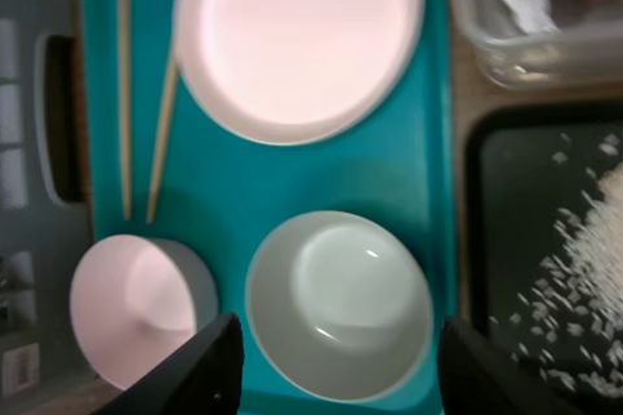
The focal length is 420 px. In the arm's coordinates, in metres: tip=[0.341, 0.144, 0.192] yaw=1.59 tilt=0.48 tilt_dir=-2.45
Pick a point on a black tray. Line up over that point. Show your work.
Black tray: pixel (520, 184)
Spot straight below the gripper: (429, 217)
Gap right in the picture ≈ 0.057 m
Gap up in the picture ≈ 0.023 m
Picture right, in the arm's axes = (cos(yaw), sin(yaw)) = (cos(1.59), sin(1.59)) = (-0.019, 1.000)
Picture up, in the arm's axes = (-sin(yaw), cos(yaw)) = (-1.000, -0.019)
Move = gap right × picture right + gap up × picture up = 0.057 × (-0.019, 1.000) + 0.023 × (-1.000, -0.019) = (-0.024, 0.057) m
Goal = tip + move = (0.341, 0.144) + (-0.024, 0.057) = (0.317, 0.201) m
Distance to move = √((-0.024)² + 0.057²) = 0.062 m
Lined up before the move (within 0.02 m)? 0.062 ≥ 0.02, so no
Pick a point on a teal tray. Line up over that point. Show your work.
Teal tray: pixel (374, 173)
Spot straight below the gripper: (429, 217)
Gap right in the picture ≈ -0.038 m
Gap up in the picture ≈ 0.030 m
Picture right, in the arm's axes = (cos(yaw), sin(yaw)) = (cos(1.59), sin(1.59)) = (-0.019, 1.000)
Picture up, in the arm's axes = (-sin(yaw), cos(yaw)) = (-1.000, -0.019)
Move = gap right × picture right + gap up × picture up = -0.038 × (-0.019, 1.000) + 0.030 × (-1.000, -0.019) = (-0.029, -0.039) m
Goal = tip + move = (0.341, 0.144) + (-0.029, -0.039) = (0.312, 0.105) m
Distance to move = √((-0.029)² + (-0.039)²) = 0.049 m
Lined up before the move (within 0.02 m)? 0.049 ≥ 0.02, so no
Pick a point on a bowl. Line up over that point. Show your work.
Bowl: pixel (142, 291)
Spot straight below the gripper: (429, 217)
Gap right in the picture ≈ -0.238 m
Gap up in the picture ≈ -0.074 m
Picture right, in the arm's axes = (cos(yaw), sin(yaw)) = (cos(1.59), sin(1.59)) = (-0.019, 1.000)
Picture up, in the arm's axes = (-sin(yaw), cos(yaw)) = (-1.000, -0.019)
Move = gap right × picture right + gap up × picture up = -0.238 × (-0.019, 1.000) + (-0.074) × (-1.000, -0.019) = (0.079, -0.237) m
Goal = tip + move = (0.341, 0.144) + (0.079, -0.237) = (0.420, -0.093) m
Distance to move = √(0.079² + (-0.237)²) = 0.250 m
Lined up before the move (within 0.02 m)? 0.250 ≥ 0.02, so no
